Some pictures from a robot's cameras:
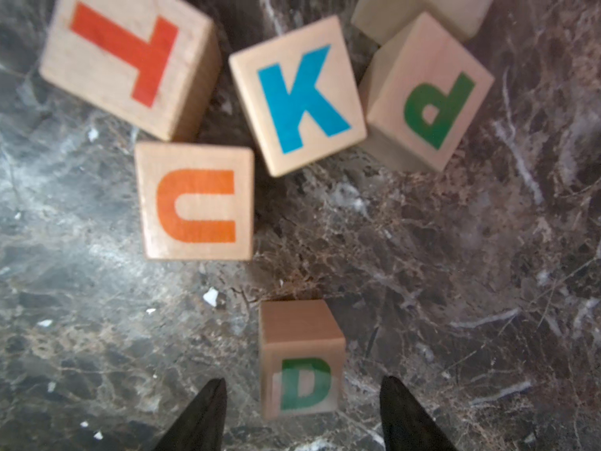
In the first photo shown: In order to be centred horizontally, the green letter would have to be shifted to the left.
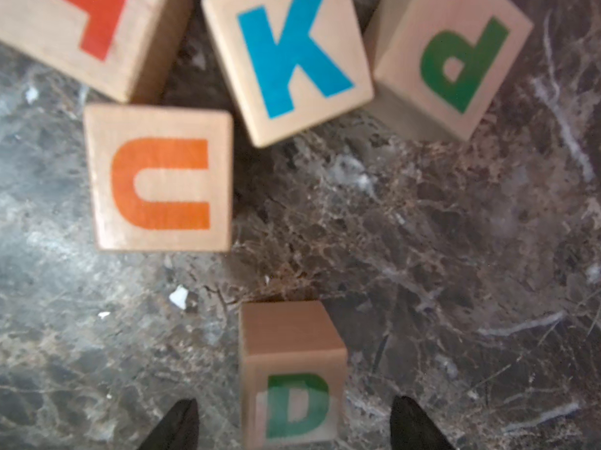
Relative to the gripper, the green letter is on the right.
